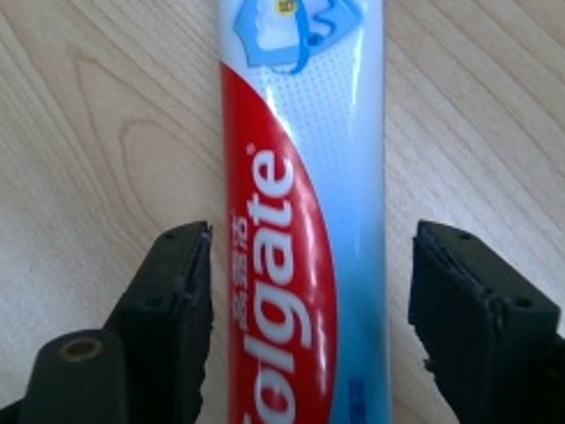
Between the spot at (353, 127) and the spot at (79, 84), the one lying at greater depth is the spot at (79, 84).
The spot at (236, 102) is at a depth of 12.2 cm.
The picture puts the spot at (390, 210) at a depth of 14.4 cm.
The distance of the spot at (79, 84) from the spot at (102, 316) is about 7.3 cm.
